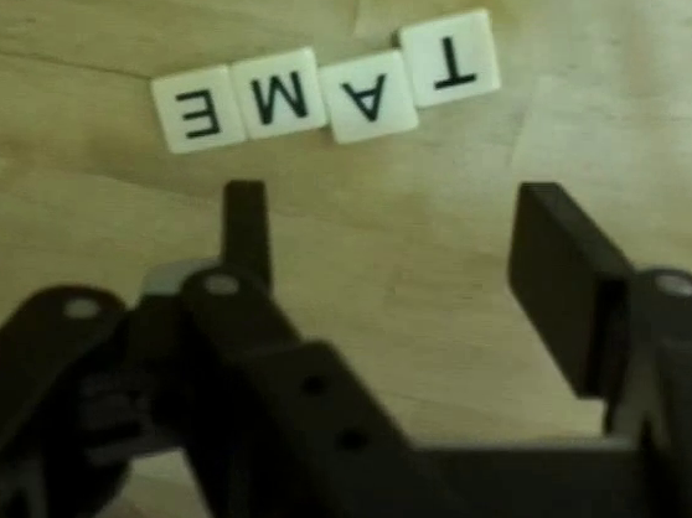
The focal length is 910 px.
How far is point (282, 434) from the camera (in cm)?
8.8
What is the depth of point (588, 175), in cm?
20.7
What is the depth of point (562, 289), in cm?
14.6
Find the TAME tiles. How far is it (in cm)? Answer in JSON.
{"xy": [335, 89], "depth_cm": 20.2}
